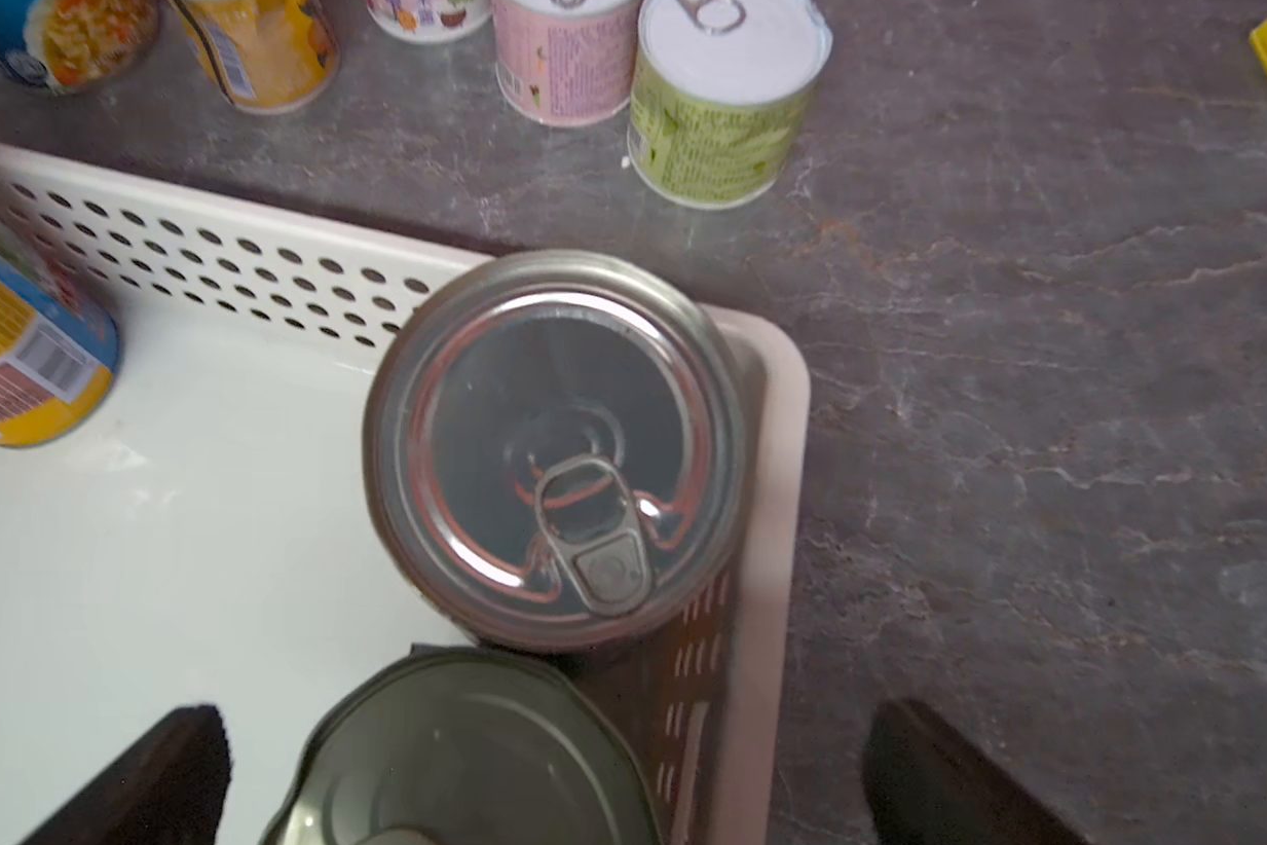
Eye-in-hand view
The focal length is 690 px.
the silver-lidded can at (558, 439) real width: 84 millimetres
